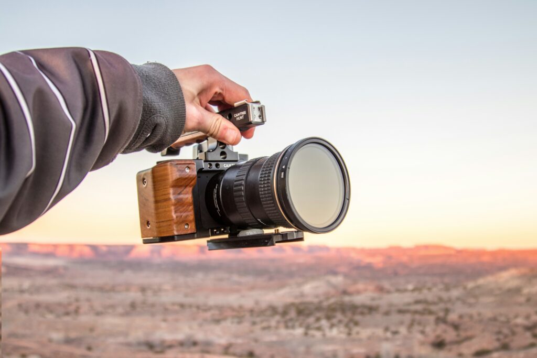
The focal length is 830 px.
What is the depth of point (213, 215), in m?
0.848
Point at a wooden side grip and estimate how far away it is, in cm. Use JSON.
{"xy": [167, 198], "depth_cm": 78.3}
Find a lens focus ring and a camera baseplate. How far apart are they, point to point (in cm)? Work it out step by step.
Lens focus ring: at (270, 192), depth ≈ 76.9 cm
Camera baseplate: at (255, 240), depth ≈ 81.4 cm
Offset in the image plane ≈ 5.0 cm
Depth offset = 81.4 - 76.9 = 4.5 cm
Distance = √(offset in the image plane² + depth offset²) = √(5.0² + 4.5²) = 6.7 cm
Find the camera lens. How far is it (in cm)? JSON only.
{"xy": [284, 190], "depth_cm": 75.1}
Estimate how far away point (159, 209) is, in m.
0.789
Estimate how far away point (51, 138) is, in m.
0.538
